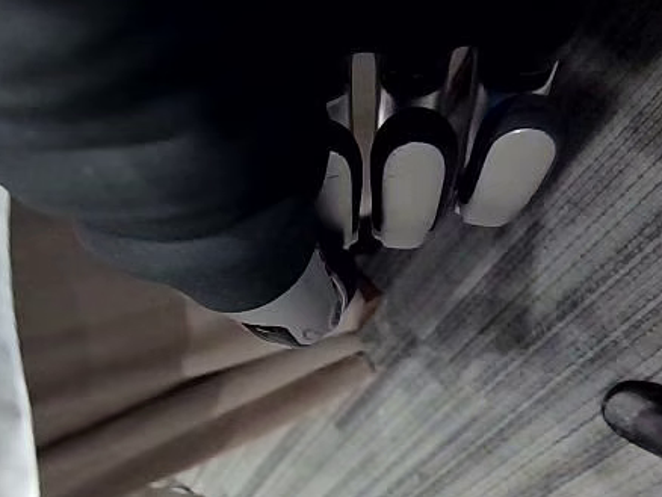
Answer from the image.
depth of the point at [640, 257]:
498 millimeters
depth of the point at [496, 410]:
617 millimeters
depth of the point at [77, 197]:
75 millimeters
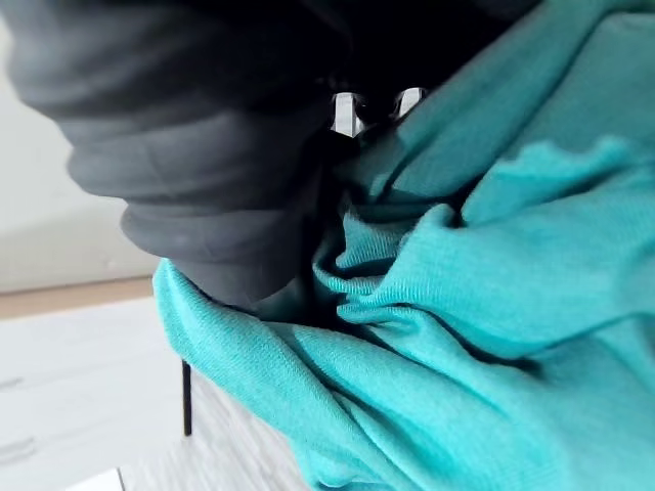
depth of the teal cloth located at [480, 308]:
61 millimeters
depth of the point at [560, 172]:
61 millimeters
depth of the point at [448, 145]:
64 millimeters
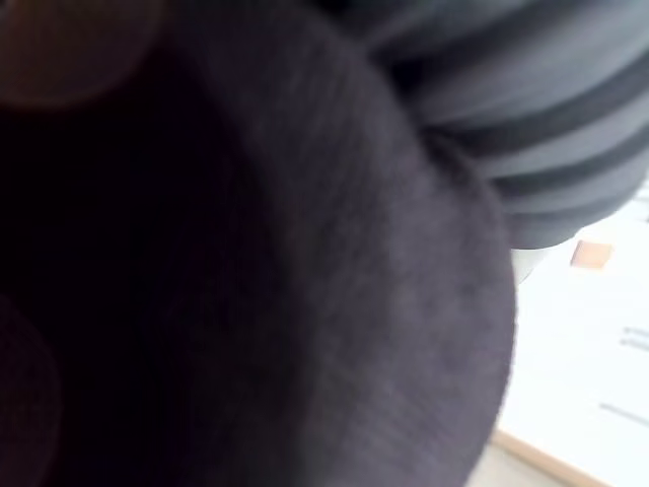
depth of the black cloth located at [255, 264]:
62 millimeters
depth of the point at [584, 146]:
64 millimeters
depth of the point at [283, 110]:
61 millimeters
